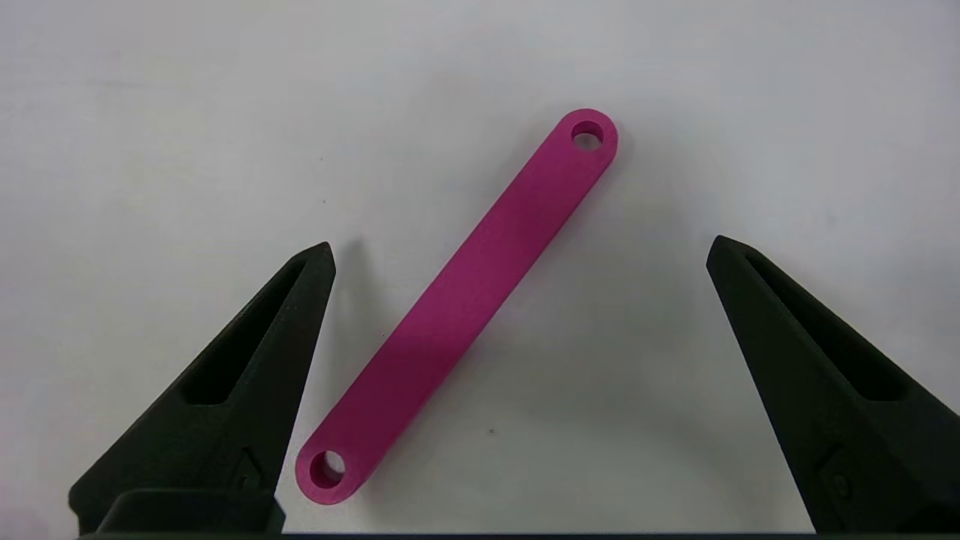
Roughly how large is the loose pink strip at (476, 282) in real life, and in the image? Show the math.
True size ≈ 12.8 cm
Edges: (308, 497), (607, 116)
Size in the image = sqrt((607 - 308)^2 + (497 - 116)^2) = 484 px
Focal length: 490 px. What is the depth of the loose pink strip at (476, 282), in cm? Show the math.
Distance = focal length * true size / size in the image = 490 * 12.8 / 484 = 13.0 cm
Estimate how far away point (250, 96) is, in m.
0.153
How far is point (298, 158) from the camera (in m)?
0.148
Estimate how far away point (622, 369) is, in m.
0.131
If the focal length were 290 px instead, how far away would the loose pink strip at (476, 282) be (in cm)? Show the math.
Distance = focal length * true size / size in the image = 290 * 12.8 / 484 = 7.7 cm
